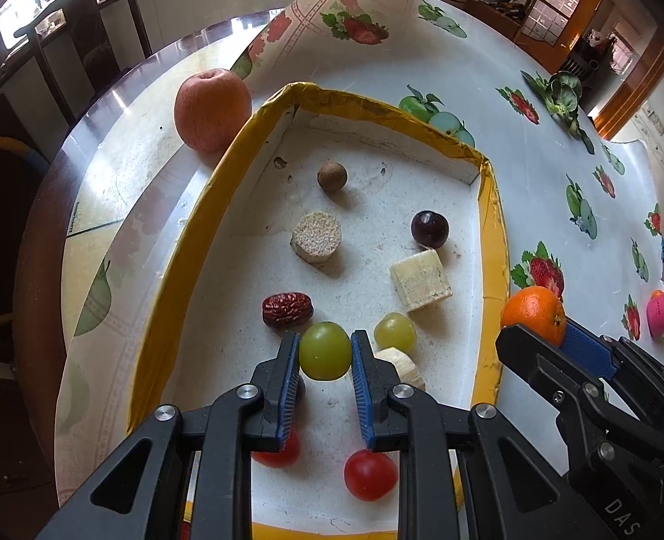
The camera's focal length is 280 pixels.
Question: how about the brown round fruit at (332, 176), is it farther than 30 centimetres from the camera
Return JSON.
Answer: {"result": false}

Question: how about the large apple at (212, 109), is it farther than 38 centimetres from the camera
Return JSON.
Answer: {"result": false}

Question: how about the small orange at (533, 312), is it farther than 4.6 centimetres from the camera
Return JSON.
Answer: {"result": true}

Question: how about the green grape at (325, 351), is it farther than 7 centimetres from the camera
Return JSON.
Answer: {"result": true}

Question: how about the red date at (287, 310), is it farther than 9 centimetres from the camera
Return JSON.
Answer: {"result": true}

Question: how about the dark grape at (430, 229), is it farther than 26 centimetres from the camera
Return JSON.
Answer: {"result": false}

